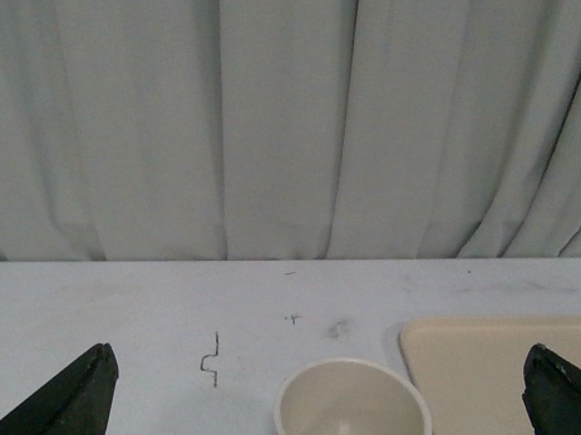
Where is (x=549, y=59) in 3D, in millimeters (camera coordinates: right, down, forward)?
(232, -142, 468)

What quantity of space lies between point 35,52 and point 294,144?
25.3 cm

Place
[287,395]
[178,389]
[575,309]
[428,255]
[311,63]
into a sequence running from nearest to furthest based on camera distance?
[287,395] → [178,389] → [311,63] → [575,309] → [428,255]

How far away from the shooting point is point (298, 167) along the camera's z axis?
513 mm

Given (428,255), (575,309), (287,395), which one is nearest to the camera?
(287,395)

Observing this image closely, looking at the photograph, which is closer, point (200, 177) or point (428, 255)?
point (200, 177)

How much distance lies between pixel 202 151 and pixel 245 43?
0.377 feet

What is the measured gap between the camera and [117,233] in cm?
55.4

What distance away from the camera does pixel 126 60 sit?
0.45 metres

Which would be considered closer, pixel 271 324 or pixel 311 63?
pixel 311 63

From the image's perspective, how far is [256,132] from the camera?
0.49 m

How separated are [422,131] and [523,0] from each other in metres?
0.14

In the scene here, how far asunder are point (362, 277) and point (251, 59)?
0.889 feet

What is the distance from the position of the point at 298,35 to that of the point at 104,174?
0.771ft

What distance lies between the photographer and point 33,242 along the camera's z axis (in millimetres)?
557

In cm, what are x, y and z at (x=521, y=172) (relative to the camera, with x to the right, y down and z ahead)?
(23.9, -4.6, 53.4)

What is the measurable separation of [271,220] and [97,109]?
0.688 ft

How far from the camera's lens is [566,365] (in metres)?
0.09

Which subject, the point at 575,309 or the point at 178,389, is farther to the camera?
the point at 575,309

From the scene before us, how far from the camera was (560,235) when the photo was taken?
23.38 inches

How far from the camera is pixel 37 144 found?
49.0 centimetres

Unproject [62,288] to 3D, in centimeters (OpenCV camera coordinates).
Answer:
(-25.5, 8.0, 54.2)

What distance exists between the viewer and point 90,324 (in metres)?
0.49
